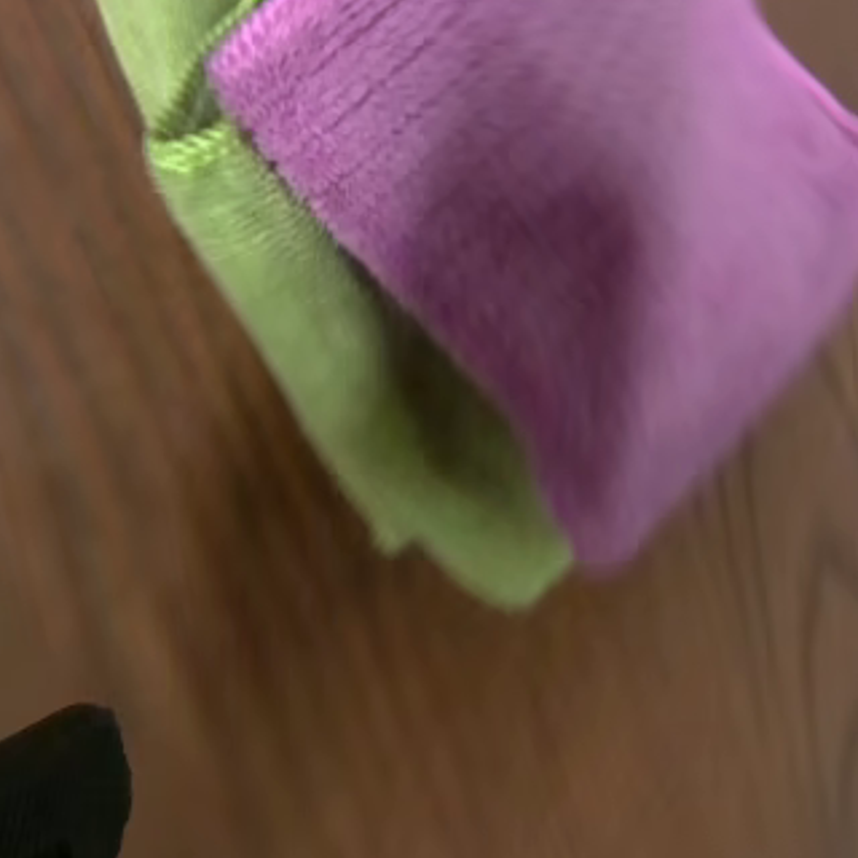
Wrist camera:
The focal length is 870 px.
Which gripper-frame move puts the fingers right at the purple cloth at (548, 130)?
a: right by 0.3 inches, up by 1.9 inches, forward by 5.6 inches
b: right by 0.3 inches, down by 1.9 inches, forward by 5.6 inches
a
